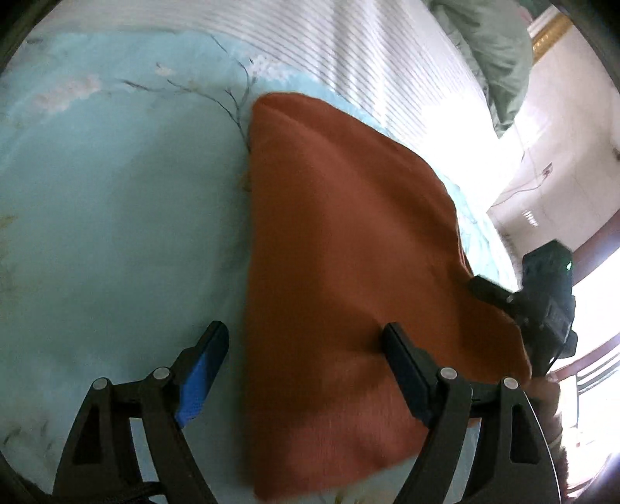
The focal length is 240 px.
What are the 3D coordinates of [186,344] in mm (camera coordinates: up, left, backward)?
(-36, 53, -93)

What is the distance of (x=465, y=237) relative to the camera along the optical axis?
31.7 centimetres

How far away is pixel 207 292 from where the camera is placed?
108mm

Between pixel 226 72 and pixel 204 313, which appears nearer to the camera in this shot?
pixel 204 313

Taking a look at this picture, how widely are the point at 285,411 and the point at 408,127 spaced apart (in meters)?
0.418

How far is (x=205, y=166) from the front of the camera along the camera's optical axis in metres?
0.128

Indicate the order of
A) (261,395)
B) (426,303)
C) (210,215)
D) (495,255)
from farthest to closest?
(495,255)
(426,303)
(210,215)
(261,395)

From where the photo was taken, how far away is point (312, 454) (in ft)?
0.266

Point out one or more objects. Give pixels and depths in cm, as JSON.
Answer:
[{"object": "folded rust-orange garment", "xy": [348, 271], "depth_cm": 12.1}]

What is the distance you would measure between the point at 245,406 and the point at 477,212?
590 millimetres

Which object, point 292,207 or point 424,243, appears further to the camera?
point 424,243

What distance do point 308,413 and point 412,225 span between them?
15.6 cm

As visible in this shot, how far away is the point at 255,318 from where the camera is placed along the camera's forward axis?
10.7 centimetres

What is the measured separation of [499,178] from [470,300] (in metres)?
0.637

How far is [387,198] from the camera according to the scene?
180mm

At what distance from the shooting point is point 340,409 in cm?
9.2

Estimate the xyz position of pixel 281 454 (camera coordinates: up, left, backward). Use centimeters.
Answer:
(-8.3, 1.1, -8.0)

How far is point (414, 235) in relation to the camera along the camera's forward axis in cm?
17.8
